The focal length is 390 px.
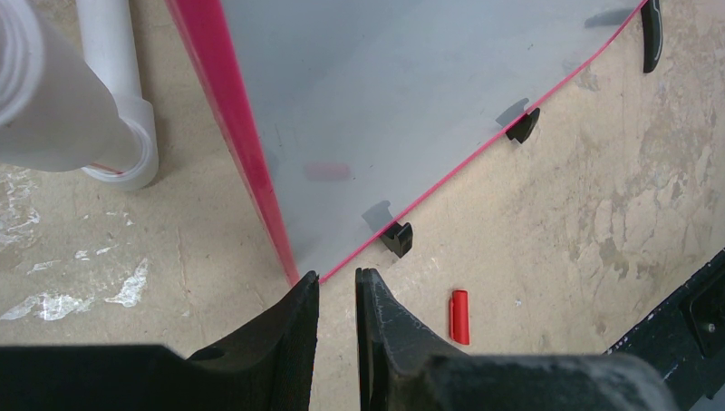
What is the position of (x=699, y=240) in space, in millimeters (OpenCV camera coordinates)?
(385, 40, 438)

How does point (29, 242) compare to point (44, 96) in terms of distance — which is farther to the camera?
point (29, 242)

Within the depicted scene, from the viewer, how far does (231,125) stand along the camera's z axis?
0.074m

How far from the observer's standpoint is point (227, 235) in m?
0.251

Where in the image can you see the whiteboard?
(381, 80)

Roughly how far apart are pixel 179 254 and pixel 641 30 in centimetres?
50.0

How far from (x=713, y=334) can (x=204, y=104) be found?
554 millimetres

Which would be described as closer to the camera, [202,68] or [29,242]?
[202,68]

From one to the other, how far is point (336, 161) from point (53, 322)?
8.10 inches

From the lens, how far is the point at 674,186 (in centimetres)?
42.6

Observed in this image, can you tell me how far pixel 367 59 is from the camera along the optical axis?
0.088m

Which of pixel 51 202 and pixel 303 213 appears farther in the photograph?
pixel 51 202

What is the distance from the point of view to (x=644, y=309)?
0.397 m

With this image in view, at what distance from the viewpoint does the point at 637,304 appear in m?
0.394

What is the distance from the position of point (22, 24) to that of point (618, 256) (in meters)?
0.457

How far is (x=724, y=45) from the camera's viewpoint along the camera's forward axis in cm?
47.3

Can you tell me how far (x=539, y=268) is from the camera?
0.348 meters

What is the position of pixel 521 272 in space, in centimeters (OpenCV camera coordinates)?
(14.0, 5.9, 34.0)
